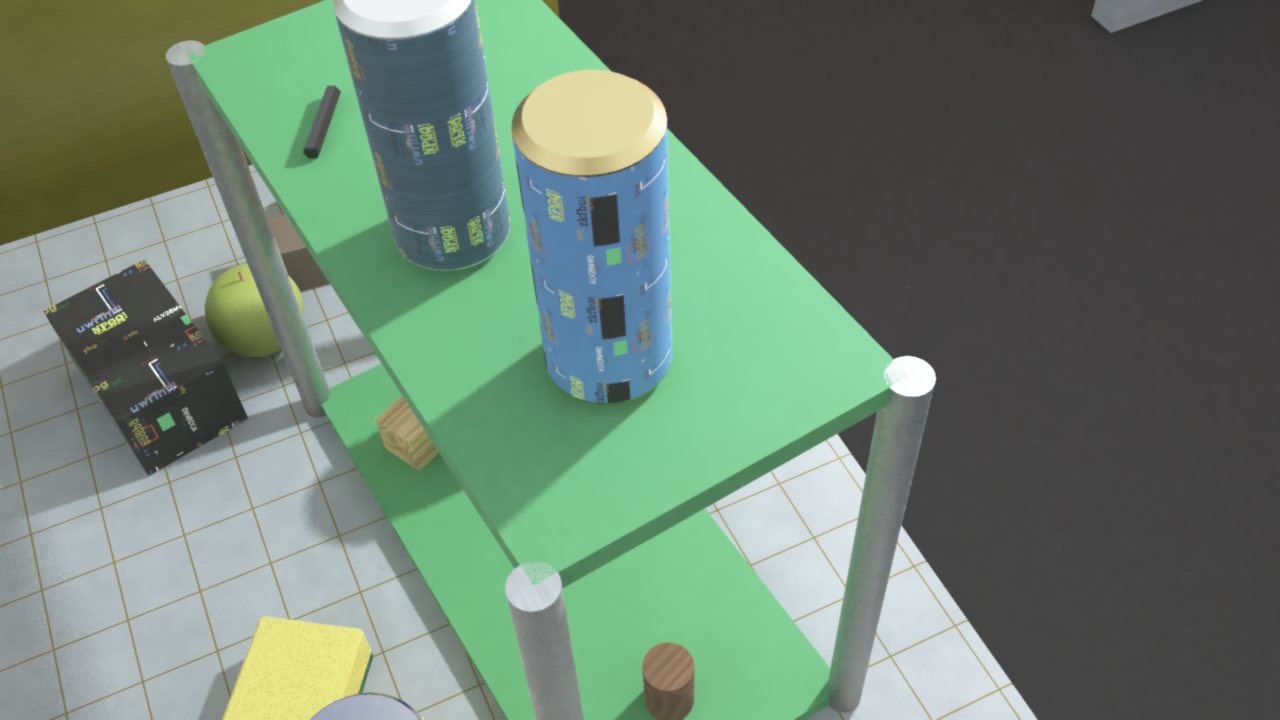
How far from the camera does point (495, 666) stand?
0.782 meters

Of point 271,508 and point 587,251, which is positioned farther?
point 271,508

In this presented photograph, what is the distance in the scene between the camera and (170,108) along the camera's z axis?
1088mm

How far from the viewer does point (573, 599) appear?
808 millimetres

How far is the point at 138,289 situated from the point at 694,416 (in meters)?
0.547

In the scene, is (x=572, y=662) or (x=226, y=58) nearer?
(x=572, y=662)

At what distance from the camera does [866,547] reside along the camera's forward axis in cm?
62.4

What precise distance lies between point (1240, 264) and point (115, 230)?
66.48 inches

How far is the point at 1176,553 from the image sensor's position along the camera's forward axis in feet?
5.646

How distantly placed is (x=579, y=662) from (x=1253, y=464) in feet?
4.449

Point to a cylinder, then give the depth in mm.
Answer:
[668, 681], 725 mm

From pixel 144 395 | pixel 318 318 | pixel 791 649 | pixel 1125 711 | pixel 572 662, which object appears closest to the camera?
pixel 572 662

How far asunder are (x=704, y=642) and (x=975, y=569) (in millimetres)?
1019

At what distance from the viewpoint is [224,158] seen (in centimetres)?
72.8

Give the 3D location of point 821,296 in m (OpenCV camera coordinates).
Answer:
(0.079, -0.028, 0.562)

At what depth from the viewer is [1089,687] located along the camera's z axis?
160.8cm

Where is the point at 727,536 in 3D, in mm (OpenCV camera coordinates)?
(57, 115, 848)

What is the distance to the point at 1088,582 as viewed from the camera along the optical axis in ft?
5.573
